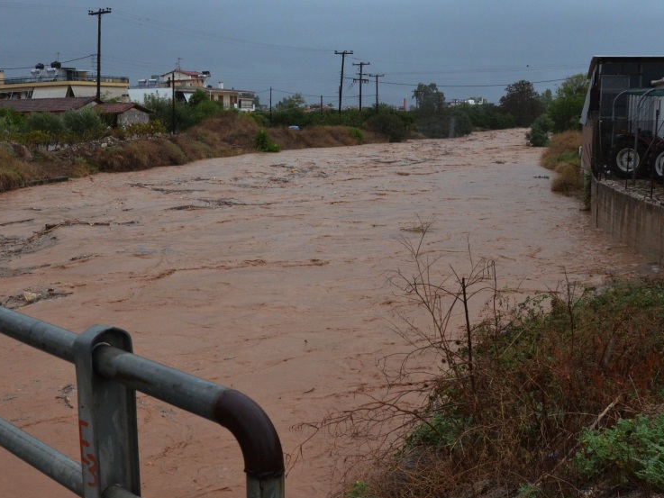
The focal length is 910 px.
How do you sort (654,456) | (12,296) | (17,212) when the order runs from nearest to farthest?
(654,456)
(12,296)
(17,212)

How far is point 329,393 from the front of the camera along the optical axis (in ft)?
26.4

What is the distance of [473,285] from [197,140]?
1352 inches

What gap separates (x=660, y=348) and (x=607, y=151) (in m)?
13.2

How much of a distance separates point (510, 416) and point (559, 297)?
5.71 meters

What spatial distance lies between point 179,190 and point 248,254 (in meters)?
12.2

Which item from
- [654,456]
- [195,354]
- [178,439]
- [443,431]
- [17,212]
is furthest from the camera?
[17,212]

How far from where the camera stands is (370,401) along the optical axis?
7702mm

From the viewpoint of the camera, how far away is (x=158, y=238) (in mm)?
17522

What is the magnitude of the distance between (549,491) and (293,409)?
11.8ft

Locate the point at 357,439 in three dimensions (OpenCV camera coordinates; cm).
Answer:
(18, 136, 657)

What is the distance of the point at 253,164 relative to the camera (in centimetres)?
3999

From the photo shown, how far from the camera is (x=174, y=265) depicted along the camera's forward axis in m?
14.5

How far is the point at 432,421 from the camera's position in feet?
18.8

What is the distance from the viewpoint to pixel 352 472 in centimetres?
594

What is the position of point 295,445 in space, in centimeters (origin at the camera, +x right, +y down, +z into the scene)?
(-27, 143, 664)

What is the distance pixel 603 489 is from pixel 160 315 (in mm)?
7628

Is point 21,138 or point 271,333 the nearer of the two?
point 271,333

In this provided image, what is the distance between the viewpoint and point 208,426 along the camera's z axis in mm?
6996

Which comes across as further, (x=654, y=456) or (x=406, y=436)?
(x=406, y=436)

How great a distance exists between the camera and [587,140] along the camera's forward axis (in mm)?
23916

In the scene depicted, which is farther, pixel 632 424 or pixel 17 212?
pixel 17 212

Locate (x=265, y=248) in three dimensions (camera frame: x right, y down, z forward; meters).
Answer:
(-1.20, -0.02, 16.32)
